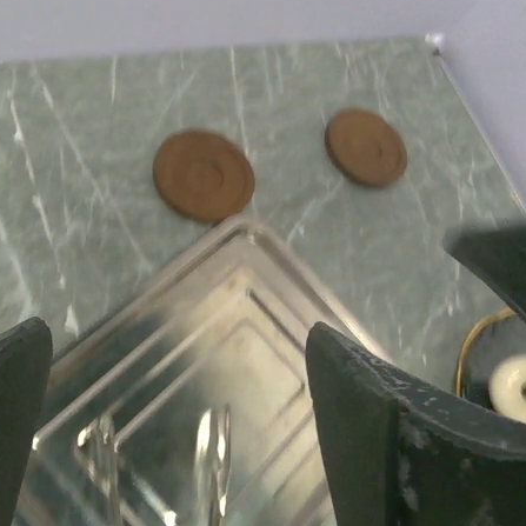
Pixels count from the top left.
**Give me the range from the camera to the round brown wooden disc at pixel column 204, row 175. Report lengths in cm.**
53.7 centimeters

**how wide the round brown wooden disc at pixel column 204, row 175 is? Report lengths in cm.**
11.0 centimeters

